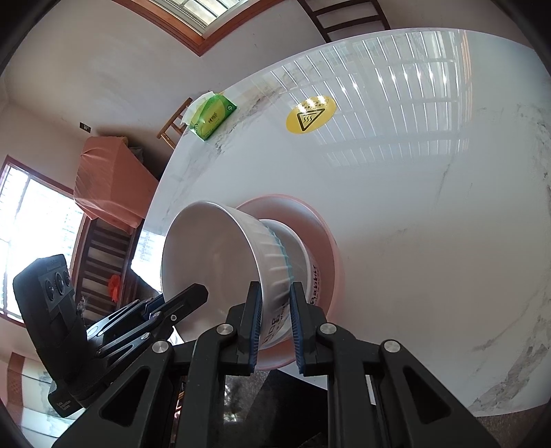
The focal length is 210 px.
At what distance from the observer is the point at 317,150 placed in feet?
0.942

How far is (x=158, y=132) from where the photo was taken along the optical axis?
174.6 cm

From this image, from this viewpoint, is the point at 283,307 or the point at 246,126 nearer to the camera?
the point at 283,307

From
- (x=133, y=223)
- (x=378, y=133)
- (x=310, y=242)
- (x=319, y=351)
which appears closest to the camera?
(x=319, y=351)

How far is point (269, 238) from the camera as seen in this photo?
0.128 meters

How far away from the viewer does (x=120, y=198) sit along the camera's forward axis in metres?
1.785

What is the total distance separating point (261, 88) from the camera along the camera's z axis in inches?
18.75

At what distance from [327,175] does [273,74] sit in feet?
1.443

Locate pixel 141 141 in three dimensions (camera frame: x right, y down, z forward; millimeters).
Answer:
(-1511, -1058, 1883)

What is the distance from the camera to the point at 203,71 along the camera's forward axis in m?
1.039

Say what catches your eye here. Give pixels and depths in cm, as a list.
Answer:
- smaller bowl [306,261]: 14.8 cm

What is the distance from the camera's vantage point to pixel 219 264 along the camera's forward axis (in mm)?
185

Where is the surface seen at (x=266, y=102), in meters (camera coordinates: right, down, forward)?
(-0.021, -0.310, 0.429)

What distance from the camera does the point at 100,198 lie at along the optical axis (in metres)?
1.676

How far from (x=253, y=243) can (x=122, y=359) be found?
0.351 ft

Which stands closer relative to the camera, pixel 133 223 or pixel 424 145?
pixel 424 145

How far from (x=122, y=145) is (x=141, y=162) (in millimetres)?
356

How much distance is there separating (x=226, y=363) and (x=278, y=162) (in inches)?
12.14
